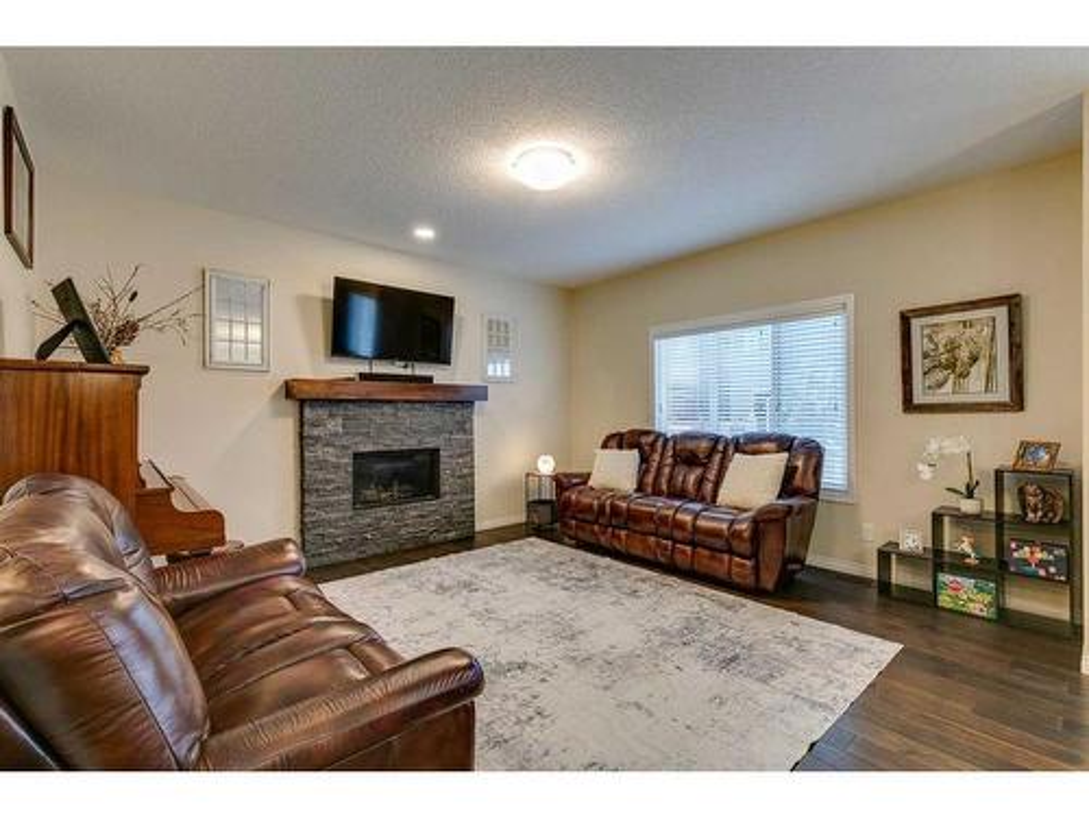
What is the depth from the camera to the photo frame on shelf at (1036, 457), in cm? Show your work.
Edges: (1014, 454), (1058, 456)
True span across the view ≈ 23.5 cm
Apparent span = √((1058 − 1014)² + (456 − 454)²) = 44 px
Focal length ≈ 530 px
Distance = focal length × true span ÷ apparent span = 530 × 23.5 ÷ 44 = 283.1 cm
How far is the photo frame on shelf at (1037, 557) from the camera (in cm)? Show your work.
Edges: (1005, 555), (1069, 564)
True span across the view ≈ 33.7 cm
Apparent span = √((1069 − 1005)² + (564 − 555)²) = 65 px
Distance = focal length × true span ÷ apparent span = 530 × 33.7 ÷ 65 = 274.8 cm
